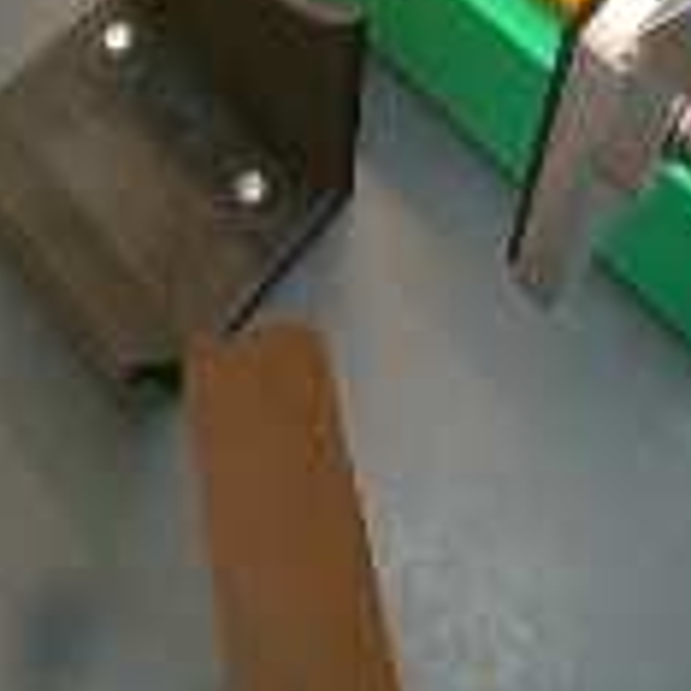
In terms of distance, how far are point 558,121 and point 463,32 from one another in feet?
0.71

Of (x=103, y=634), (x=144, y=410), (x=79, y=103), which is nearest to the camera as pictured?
(x=103, y=634)

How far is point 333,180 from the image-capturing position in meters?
0.34

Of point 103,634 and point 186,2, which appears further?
point 186,2

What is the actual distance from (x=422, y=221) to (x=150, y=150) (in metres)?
0.10

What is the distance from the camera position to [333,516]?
142mm

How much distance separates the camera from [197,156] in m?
0.34

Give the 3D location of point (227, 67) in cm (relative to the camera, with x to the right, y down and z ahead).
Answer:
(-4.6, -8.1, 34.9)

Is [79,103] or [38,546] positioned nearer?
[38,546]

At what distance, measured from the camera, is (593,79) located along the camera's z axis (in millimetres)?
111

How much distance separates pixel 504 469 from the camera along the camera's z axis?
310mm

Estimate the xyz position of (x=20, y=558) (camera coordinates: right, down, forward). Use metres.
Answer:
(-0.101, 0.049, 0.289)

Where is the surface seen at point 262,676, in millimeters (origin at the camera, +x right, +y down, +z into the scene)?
(-12, 34, 133)

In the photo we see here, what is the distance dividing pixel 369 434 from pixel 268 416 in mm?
167

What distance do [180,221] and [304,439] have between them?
7.65 inches

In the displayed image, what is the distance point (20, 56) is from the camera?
35.8 centimetres

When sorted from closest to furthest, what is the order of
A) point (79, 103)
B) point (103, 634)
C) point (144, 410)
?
1. point (103, 634)
2. point (144, 410)
3. point (79, 103)

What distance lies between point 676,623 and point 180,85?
0.723 ft

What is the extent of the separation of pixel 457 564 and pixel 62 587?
0.12m

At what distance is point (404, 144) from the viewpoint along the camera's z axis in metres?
0.35

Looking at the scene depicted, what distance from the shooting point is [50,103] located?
0.34 meters

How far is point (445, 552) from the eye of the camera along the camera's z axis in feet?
0.98

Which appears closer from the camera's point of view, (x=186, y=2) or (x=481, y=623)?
(x=481, y=623)
